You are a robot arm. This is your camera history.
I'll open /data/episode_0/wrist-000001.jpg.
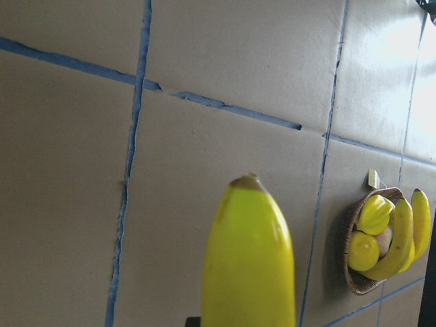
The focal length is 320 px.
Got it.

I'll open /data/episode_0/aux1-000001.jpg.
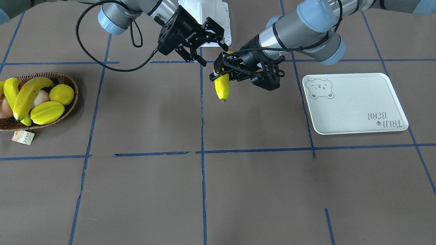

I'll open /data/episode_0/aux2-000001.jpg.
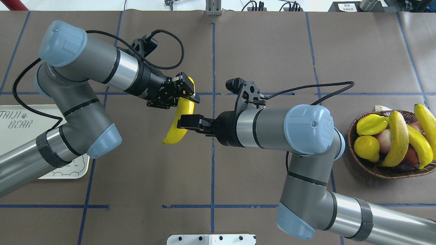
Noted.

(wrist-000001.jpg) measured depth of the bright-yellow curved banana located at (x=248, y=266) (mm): 107
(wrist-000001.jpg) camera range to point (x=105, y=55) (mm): 314
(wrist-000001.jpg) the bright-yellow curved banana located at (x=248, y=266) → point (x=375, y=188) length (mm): 733
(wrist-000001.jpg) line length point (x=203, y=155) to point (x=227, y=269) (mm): 305
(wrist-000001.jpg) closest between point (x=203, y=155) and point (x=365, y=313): point (x=203, y=155)
